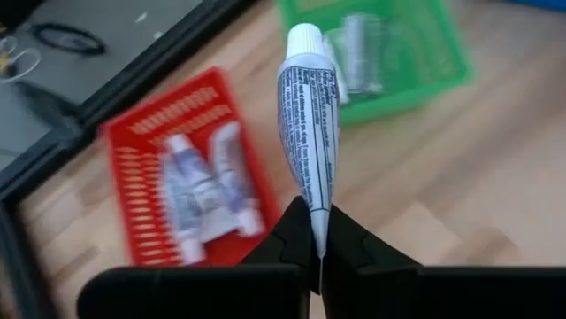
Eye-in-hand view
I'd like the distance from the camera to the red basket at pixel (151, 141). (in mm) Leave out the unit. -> 256
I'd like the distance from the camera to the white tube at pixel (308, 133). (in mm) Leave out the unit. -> 92
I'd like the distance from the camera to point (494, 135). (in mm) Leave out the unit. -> 222
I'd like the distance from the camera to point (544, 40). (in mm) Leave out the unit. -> 233
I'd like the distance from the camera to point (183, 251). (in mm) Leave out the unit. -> 225
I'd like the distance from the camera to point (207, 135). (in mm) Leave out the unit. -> 264
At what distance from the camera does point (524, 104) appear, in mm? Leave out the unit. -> 223
